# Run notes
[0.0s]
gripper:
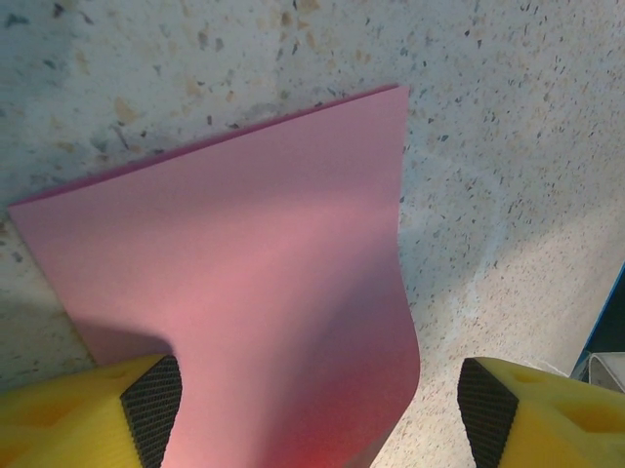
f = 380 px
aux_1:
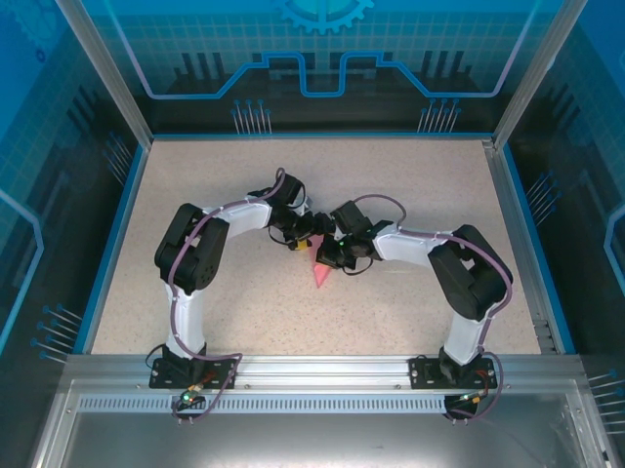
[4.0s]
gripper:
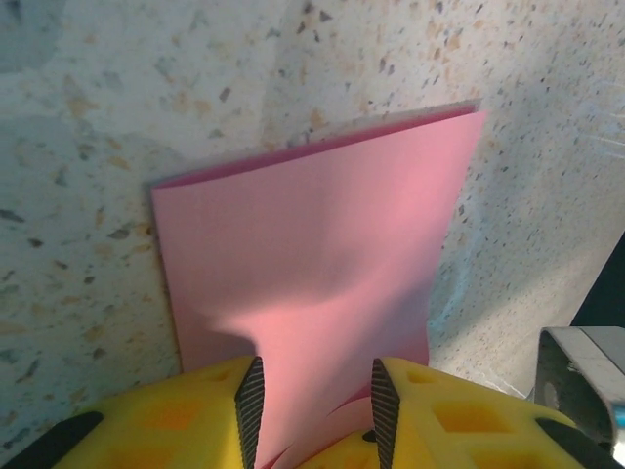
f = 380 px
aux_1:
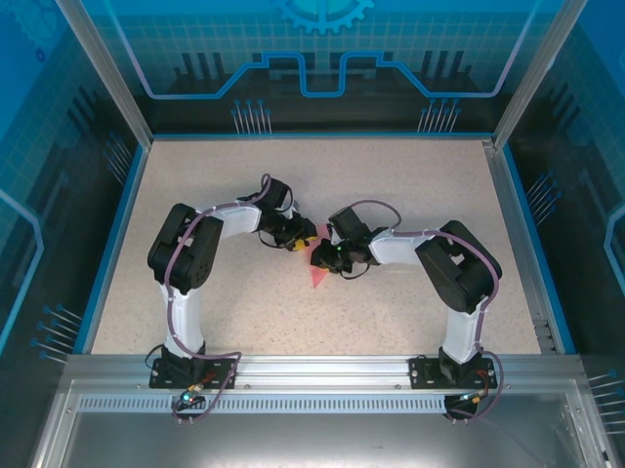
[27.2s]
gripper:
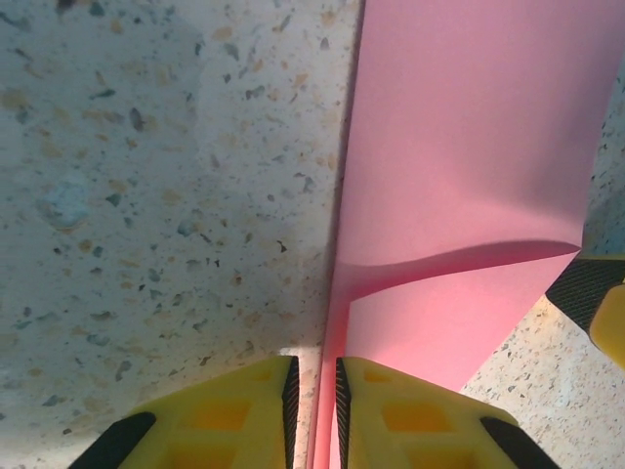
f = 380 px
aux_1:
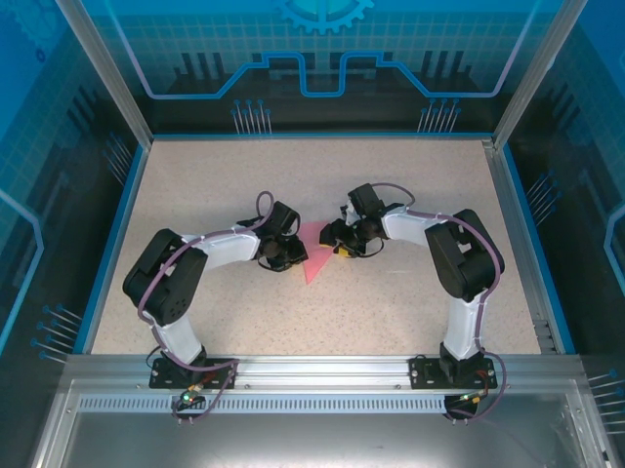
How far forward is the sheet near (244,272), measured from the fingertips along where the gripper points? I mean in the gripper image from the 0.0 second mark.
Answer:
roughly 1.4 cm
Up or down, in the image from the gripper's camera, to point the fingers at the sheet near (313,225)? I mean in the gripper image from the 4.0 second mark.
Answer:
up
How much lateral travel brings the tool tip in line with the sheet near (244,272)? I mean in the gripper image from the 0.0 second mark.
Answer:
1.9 cm left
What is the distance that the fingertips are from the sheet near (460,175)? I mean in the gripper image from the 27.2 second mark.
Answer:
roughly 6.5 cm
